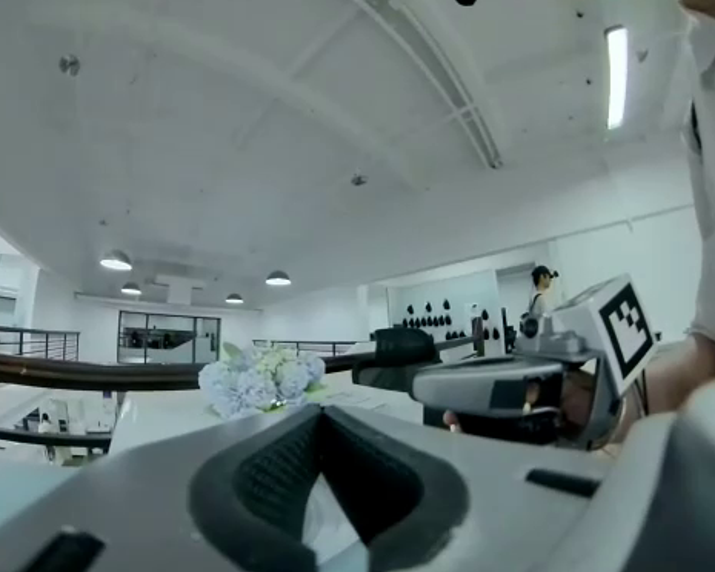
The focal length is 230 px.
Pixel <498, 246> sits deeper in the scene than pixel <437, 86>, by one hundred nineteen centimetres.
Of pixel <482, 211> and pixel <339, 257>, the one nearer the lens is pixel <482, 211>.
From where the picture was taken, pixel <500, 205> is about three hundred nine centimetres away.
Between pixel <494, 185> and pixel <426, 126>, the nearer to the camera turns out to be pixel <426, 126>.
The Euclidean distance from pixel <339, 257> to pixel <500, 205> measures three hundred eight centimetres.
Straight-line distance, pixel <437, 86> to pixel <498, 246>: two hundred twenty-one centimetres.
